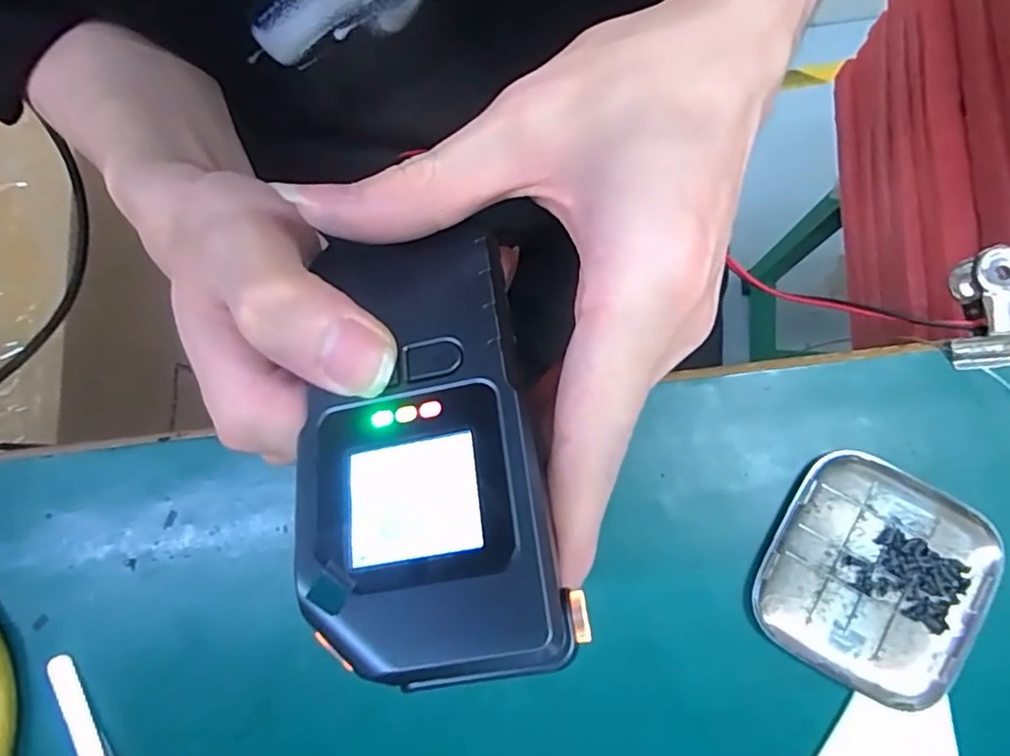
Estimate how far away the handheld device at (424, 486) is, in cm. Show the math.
Opposite edges: (397, 243), (459, 684)
Physical size ≈ 10.4 cm
Size in pixels = √((459 - 397)² + (684 - 243)²) = 445 px
Focal length ≈ 600 px
Distance from the camera = focal length · physical size / size in pixels = 600 · 10.4 / 445 = 14.0 cm
